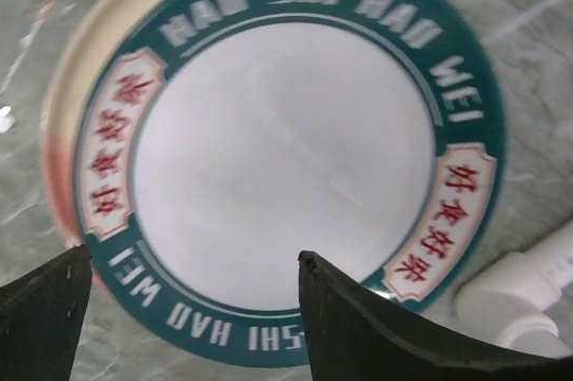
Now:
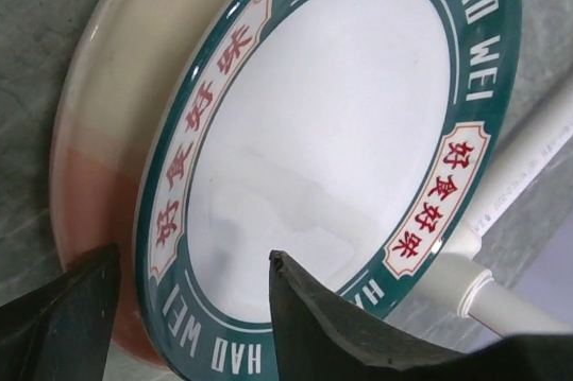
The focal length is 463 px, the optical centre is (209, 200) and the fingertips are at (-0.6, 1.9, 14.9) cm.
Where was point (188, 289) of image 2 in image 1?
[145, 255]
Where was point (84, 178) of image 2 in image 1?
[62, 169]
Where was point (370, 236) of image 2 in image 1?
[361, 255]
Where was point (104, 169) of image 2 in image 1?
[67, 162]
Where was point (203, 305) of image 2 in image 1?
[165, 272]
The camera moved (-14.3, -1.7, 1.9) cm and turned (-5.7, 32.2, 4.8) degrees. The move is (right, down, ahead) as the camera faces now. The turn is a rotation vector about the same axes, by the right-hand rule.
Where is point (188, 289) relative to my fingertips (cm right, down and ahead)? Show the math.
In image 1: (145, 255)
Lens distortion: small
Without the rotation = (145, 255) rotated by (5.7, -32.2, -4.8) degrees = (-173, 236)
Parallax in x = -173 - 188 = -361 px
Pixels from centre = -173 - 209 = -382 px
Depth = (focal length * move right - pixels from centre * move ahead) / parallax = (463 * (-14.3) - (-382) * 1.9) / (-361) = (-6620.9 - (-725.8)) / (-361) = -5895.1 / (-361) = 16.3 cm
Right of the camera = (x - centre x) * depth / focal length = (188 - 209) * 16.3 / 463 = -0.7 cm
Down from the camera = (y - centre y) * depth / focal length = (289 - 200) * 16.3 / 463 = 3.1 cm
Offset = (right, down, depth) - fingertips = (-0.7, 3.1, 16.3) - (-0.6, 1.9, 14.9) = (-0.1, 1.2, 1.4) cm
If I closed now, would that point be between the fingertips? no
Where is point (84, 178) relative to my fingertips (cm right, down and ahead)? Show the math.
In image 1: (62, 169)
Lens distortion: small
Without the rotation = (62, 169) rotated by (5.7, -32.2, -4.8) degrees = (-351, 128)
Parallax in x = -351 - 84 = -435 px
Pixels from centre = -351 - 209 = -560 px
Depth = (focal length * move right - pixels from centre * move ahead) / parallax = (463 * (-14.3) - (-560) * 1.9) / (-435) = (-6620.9 - (-1064)) / (-435) = -5556.9 / (-435) = 12.8 cm
Right of the camera = (x - centre x) * depth / focal length = (84 - 209) * 12.8 / 463 = -3.5 cm
Down from the camera = (y - centre y) * depth / focal length = (178 - 200) * 12.8 / 463 = -0.6 cm
Offset = (right, down, depth) - fingertips = (-3.5, -0.6, 12.8) - (-0.6, 1.9, 14.9) = (-2.9, -2.5, -2.1) cm
If I closed now, would that point be between the fingertips? no
